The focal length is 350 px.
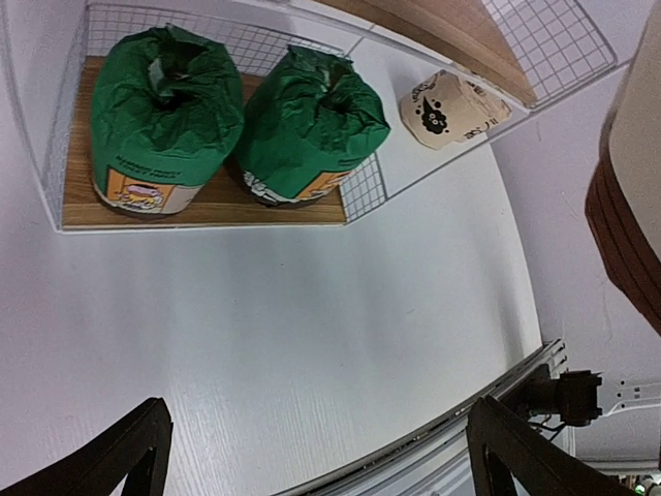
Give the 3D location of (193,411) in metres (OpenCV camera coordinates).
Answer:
(-0.108, 0.144, 0.262)

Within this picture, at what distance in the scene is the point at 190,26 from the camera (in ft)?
1.20

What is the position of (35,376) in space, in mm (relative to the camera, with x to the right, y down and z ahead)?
(-225, 106, 200)

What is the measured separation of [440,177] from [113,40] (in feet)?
1.66

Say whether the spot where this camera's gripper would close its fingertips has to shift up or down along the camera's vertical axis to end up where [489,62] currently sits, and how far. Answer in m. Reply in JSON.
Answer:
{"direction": "up", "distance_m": 0.156}

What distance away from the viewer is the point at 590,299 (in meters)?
0.56

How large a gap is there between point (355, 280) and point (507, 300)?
0.35 meters

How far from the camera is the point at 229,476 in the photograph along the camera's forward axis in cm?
25.8

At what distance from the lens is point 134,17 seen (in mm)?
315

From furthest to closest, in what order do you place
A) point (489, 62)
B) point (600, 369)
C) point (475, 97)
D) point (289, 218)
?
point (600, 369) > point (475, 97) > point (289, 218) > point (489, 62)

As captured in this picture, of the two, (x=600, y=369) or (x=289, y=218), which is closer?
(x=289, y=218)

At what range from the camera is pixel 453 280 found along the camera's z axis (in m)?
0.49

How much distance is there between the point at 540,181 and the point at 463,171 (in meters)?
0.21

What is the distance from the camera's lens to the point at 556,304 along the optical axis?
62.1 centimetres

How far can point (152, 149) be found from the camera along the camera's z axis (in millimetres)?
180

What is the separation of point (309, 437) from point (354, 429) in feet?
0.18

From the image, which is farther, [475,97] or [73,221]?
[475,97]

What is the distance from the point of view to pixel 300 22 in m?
0.48

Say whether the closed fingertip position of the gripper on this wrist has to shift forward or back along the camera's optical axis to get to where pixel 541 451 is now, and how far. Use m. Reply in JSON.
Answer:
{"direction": "back", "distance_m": 0.034}

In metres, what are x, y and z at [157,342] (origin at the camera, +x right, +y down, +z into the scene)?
(-0.136, 0.084, 0.264)

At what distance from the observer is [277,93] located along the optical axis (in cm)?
23.8

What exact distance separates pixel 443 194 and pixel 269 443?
435mm

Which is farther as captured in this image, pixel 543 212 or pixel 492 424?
pixel 543 212

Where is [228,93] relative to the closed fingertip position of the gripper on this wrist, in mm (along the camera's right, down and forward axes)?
(-60, -150, 118)

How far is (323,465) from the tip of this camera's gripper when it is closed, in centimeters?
27.6

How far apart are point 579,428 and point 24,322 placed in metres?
0.98

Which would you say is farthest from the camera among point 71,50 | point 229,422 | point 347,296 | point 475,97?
point 475,97
